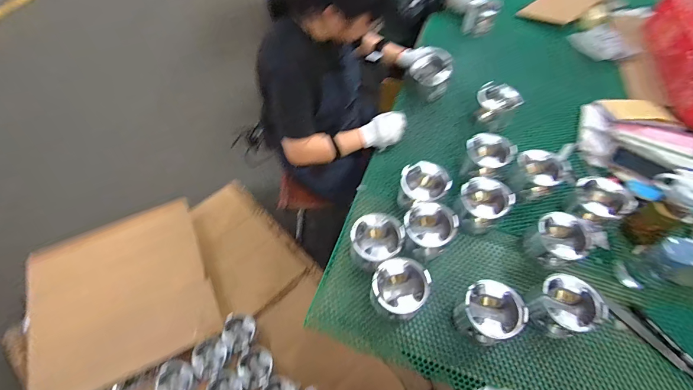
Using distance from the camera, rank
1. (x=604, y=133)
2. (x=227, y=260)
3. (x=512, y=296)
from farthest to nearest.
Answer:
1. (x=227, y=260)
2. (x=604, y=133)
3. (x=512, y=296)

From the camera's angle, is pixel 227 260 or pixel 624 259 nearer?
pixel 624 259

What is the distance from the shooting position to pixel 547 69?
4.430 feet

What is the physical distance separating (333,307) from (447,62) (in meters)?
0.850

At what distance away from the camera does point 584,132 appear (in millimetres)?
1024

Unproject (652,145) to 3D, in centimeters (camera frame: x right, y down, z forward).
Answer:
(93.2, -15.0, 101.7)

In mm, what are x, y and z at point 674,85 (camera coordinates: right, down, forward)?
(1228, -409, 1249)

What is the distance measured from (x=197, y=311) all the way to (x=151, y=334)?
0.547 ft

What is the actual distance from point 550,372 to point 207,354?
1020 mm

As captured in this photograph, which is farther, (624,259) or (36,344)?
(36,344)

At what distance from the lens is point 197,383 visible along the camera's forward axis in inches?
44.61

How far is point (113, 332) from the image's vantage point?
3.846 ft

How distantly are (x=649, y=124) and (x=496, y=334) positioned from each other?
3.015 ft

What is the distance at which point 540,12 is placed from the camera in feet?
4.902

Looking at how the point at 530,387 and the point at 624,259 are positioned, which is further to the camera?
the point at 624,259

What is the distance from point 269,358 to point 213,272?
41.5cm

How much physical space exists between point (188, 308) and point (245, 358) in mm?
286

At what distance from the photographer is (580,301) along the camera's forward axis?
697 millimetres

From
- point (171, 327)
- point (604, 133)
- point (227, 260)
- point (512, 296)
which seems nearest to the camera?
point (512, 296)

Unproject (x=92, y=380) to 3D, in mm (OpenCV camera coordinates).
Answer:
(-820, 598, 1077)

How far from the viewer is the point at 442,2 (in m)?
1.499

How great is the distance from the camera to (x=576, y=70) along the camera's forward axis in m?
1.294

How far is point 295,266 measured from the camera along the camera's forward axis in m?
1.442
